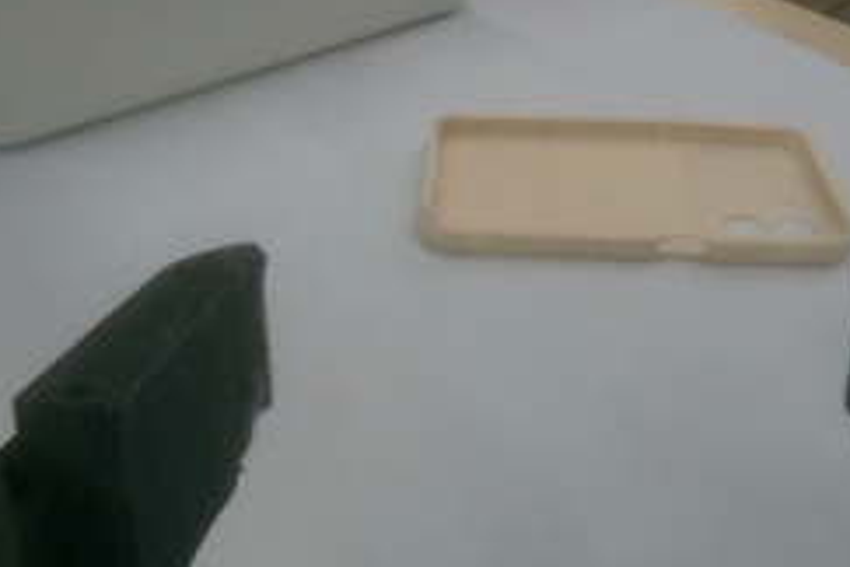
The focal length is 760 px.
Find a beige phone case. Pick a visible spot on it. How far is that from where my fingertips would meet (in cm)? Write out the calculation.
Where the fingertips would meet: at (548, 279), depth ~ 11.2 cm
Beige phone case: at (543, 187), depth ~ 31.4 cm
Ahead = object depth - fingertip depth = 31.4 - 11.2 = 20.2 cm
Right of the fingertips ~ 1.4 cm
Down from the fingertips ~ -2.6 cm
Total distance = sqrt(ahead**2 + right**2 + down**2) = sqrt(20.2**2 + 1.4**2 + (-2.6)**2) = 20.4 cm
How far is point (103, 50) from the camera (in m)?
0.319
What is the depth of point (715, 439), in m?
0.225
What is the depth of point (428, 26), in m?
0.424
